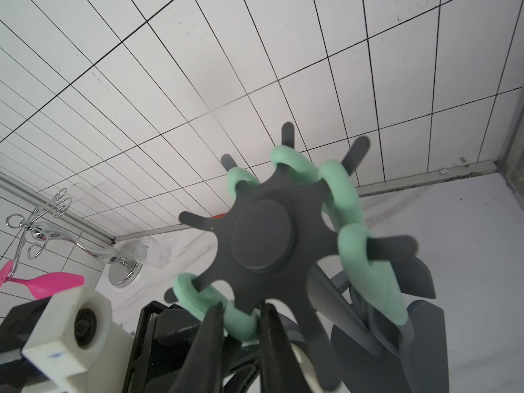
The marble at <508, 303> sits 44.3 centimeters from the gripper's fingertips.
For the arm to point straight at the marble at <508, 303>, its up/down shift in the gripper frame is 18.9 centimeters down.
